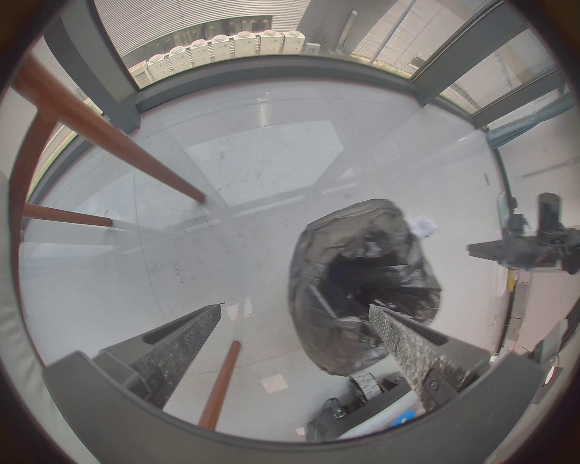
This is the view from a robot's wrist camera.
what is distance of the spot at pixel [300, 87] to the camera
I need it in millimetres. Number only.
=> 497
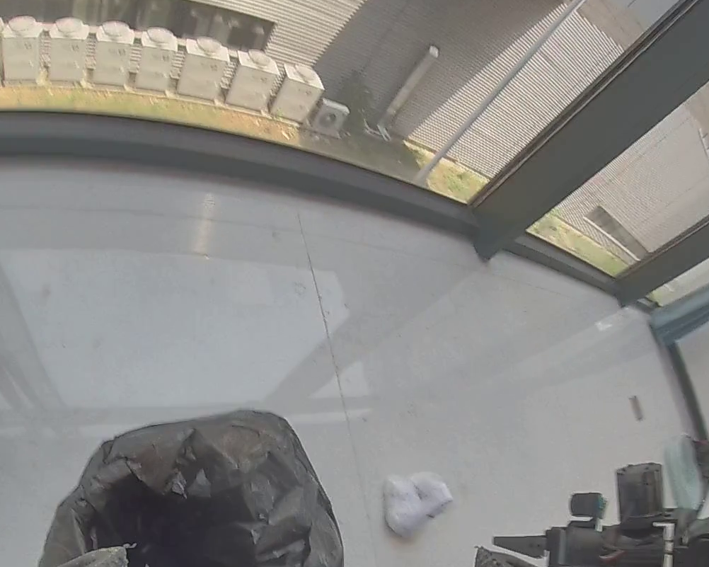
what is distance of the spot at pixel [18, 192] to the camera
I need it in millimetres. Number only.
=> 537
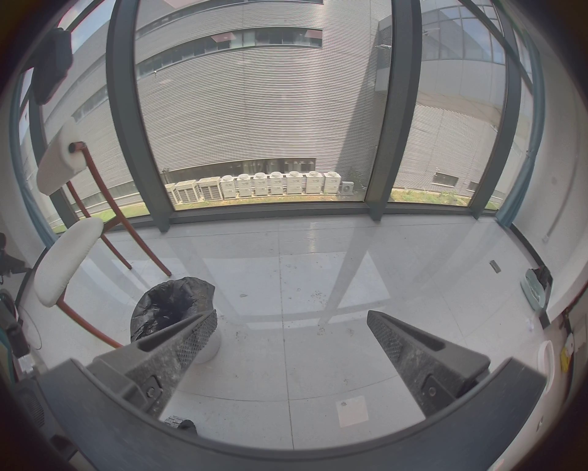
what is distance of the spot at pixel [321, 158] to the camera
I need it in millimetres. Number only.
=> 902
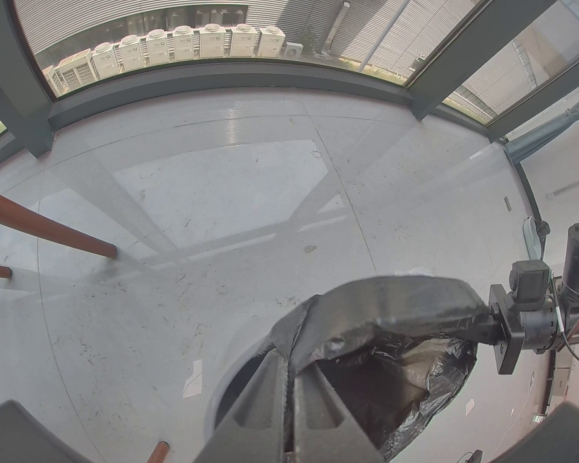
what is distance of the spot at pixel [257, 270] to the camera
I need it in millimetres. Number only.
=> 420
